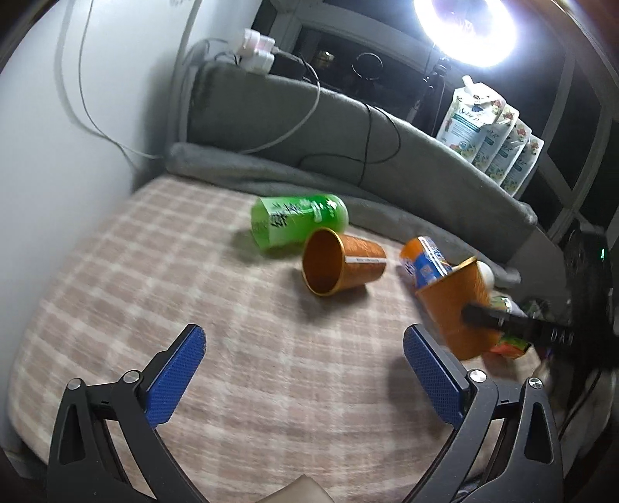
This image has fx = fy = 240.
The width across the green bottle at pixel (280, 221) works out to 5.5 centimeters.
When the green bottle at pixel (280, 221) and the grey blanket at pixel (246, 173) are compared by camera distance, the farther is the grey blanket.
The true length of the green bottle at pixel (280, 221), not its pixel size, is 12.2 centimeters.
